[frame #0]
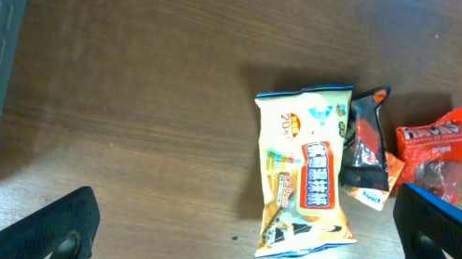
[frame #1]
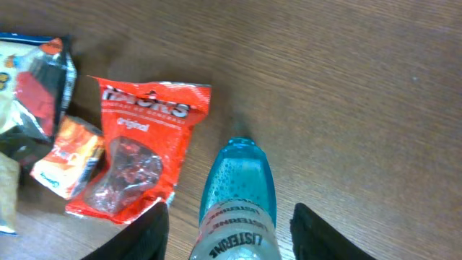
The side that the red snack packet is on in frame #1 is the left.
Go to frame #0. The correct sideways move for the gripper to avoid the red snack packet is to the left.
